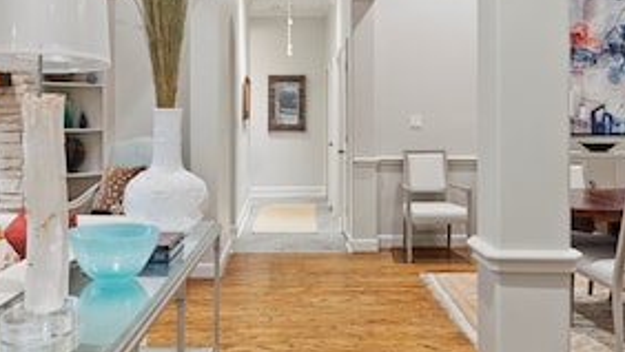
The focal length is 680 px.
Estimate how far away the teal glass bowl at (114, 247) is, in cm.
179.1
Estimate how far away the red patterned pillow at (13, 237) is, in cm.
235.9
